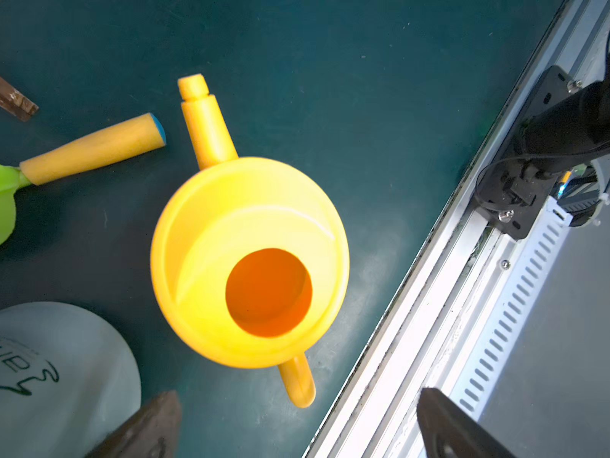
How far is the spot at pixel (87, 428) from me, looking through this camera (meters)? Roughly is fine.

0.13 meters

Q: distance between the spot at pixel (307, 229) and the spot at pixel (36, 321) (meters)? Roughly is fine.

0.19 meters

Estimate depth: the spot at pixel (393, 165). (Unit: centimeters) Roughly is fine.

27 centimeters

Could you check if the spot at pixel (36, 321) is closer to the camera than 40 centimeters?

yes

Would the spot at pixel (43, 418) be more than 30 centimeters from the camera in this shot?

no

